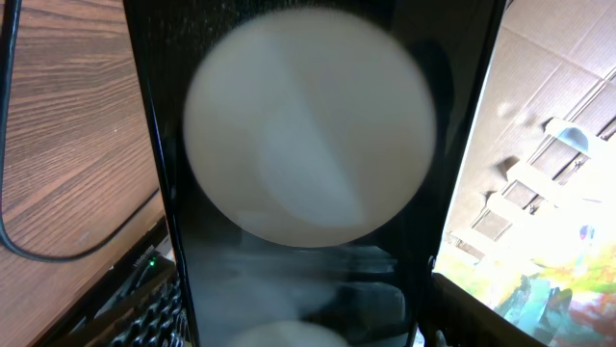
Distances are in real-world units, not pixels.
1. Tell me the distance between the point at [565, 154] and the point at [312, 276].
Approximately 1021 mm
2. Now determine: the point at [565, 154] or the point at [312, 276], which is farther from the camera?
The point at [565, 154]
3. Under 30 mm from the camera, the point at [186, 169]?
No
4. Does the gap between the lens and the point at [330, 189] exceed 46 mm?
Yes
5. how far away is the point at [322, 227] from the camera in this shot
Approximately 79 mm
